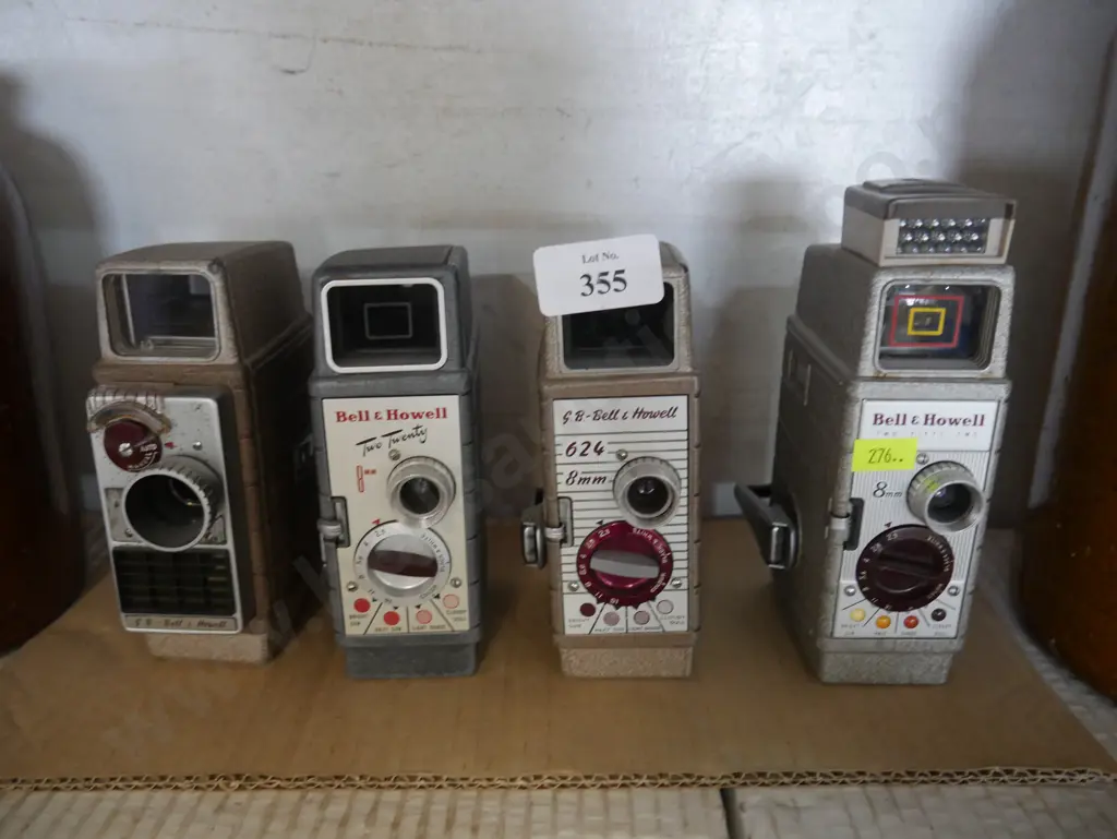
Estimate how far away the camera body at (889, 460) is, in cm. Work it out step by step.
Edges: (920, 178), (828, 682)
Real span ≈ 18.5 cm
Span in pixels = sqrt((920 - 828)^2 + (682 - 178)^2) = 512 px
Focal length ≈ 900 px
Distance from the camera = focal length * real span / span in pixels = 900 * 18.5 / 512 = 32.5 cm
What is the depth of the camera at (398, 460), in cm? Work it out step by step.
Edges: (387, 248), (408, 678)
Real span ≈ 15.9 cm
Span in pixels = sqrt((408 - 387)^2 + (678 - 248)^2) = 431 px
Distance from the camera = focal length * real span / span in pixels = 900 * 15.9 / 431 = 33.2 cm
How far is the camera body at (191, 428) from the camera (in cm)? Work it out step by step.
Edges: (193, 242), (209, 658)
Real span ≈ 15.8 cm
Span in pixels = sqrt((209 - 193)^2 + (658 - 242)^2) = 416 px
Distance from the camera = focal length * real span / span in pixels = 900 * 15.8 / 416 = 34.2 cm
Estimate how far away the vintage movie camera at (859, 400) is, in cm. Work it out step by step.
Edges: (922, 178), (827, 683)
Real span ≈ 18.5 cm
Span in pixels = sqrt((922 - 827)^2 + (683 - 178)^2) = 514 px
Distance from the camera = focal length * real span / span in pixels = 900 * 18.5 / 514 = 32.4 cm
